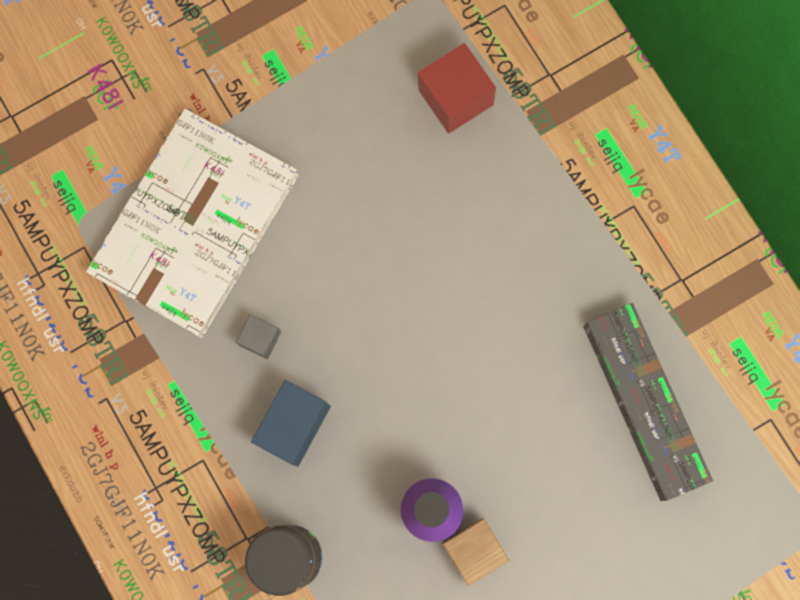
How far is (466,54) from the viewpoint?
1254 mm

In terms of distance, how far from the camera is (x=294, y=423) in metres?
1.20

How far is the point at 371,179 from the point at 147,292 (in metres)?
0.25

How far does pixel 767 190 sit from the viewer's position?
61.85 inches

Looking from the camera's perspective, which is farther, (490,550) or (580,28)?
(580,28)

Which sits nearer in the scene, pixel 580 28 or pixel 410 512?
pixel 410 512

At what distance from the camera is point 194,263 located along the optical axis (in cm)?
126.3

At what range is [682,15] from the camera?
59.79 inches

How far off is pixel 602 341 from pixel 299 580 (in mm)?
363

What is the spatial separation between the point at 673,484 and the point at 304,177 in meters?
0.47

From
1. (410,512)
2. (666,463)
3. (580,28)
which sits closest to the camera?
(410,512)

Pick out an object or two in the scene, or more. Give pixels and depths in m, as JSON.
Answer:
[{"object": "book", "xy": [193, 223], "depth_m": 1.270}, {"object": "box", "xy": [647, 403], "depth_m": 1.213}]

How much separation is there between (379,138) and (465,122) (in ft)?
0.29

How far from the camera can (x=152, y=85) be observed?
131.7 centimetres

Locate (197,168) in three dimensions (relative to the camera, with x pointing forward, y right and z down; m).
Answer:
(1.279, -0.202, -0.131)

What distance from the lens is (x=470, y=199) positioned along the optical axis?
1287 mm

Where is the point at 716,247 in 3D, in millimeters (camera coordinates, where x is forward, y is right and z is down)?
(1272, 314, -52)

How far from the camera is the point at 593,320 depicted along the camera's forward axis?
1228 mm
